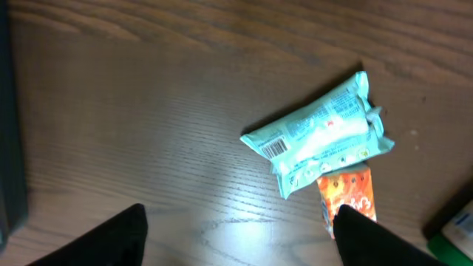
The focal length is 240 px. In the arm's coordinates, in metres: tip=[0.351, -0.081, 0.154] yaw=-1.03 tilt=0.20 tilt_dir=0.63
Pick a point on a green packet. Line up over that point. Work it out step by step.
Green packet: at (326, 137)
Where the gripper would land: (240, 125)
Offset right in the picture ≈ 0.082 m
Offset up in the picture ≈ -0.004 m
Picture right, in the arm's axes = (cos(yaw), sin(yaw)) = (cos(-1.03), sin(-1.03)) = (0.515, -0.857)
Picture up, in the arm's axes = (-sin(yaw), cos(yaw)) = (0.857, 0.515)
Move = offset right · picture right + offset up · picture up = 0.082 · (0.515, -0.857) + (-0.004) · (0.857, 0.515) = (0.039, -0.072) m
Goal = tip + move = (0.351, -0.081) + (0.039, -0.072) = (0.390, -0.153) m
Length of the move = √(0.039² + (-0.072)²) = 0.082 m
Lined up before moving (within 0.02 m)? 0.082 ≥ 0.02, so no
